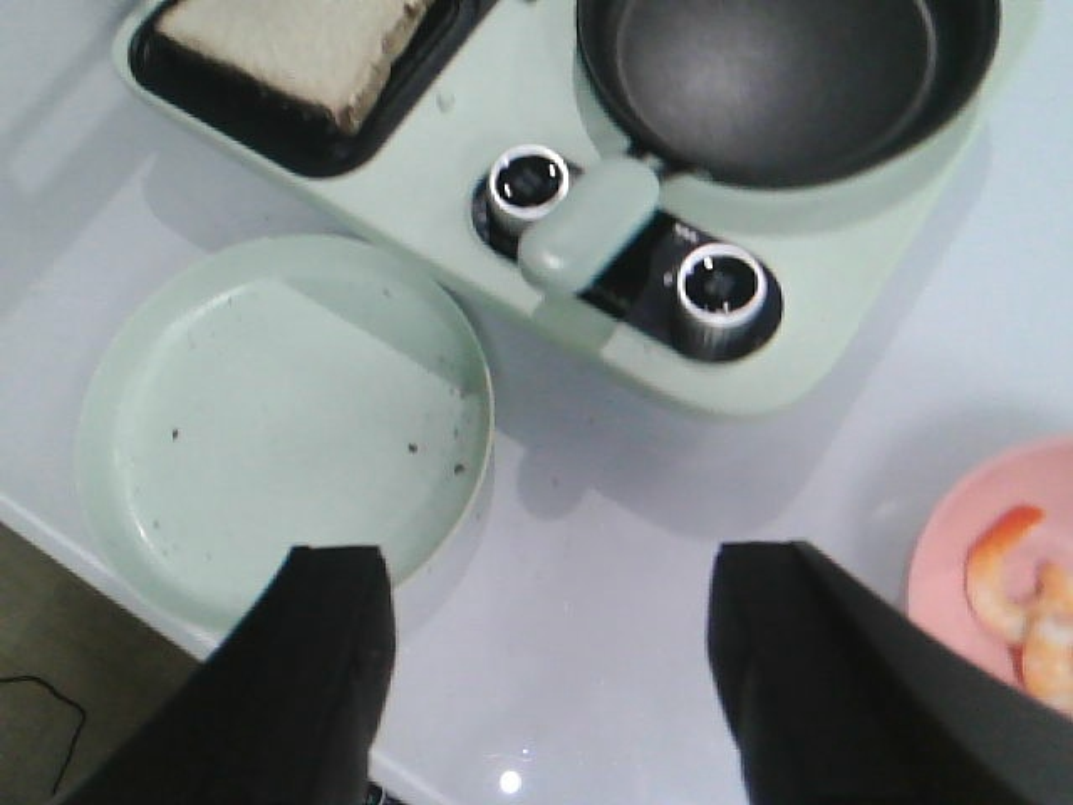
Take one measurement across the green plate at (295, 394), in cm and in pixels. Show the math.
Real size ≈ 18.6 cm
Edge pixels: (78, 476), (486, 372)
Size in the image = sqrt((486 - 78)^2 + (476 - 372)^2) = 421 px
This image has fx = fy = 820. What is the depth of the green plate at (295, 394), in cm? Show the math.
Depth = focal length * real size / size in the image = 820 * 18.6 / 421 = 36.2 cm
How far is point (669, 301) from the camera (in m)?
0.319
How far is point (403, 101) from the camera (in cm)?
36.2
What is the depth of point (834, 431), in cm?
36.3
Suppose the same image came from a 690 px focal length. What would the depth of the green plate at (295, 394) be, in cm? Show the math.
Depth = focal length * real size / size in the image = 690 * 18.6 / 421 = 30.5 cm
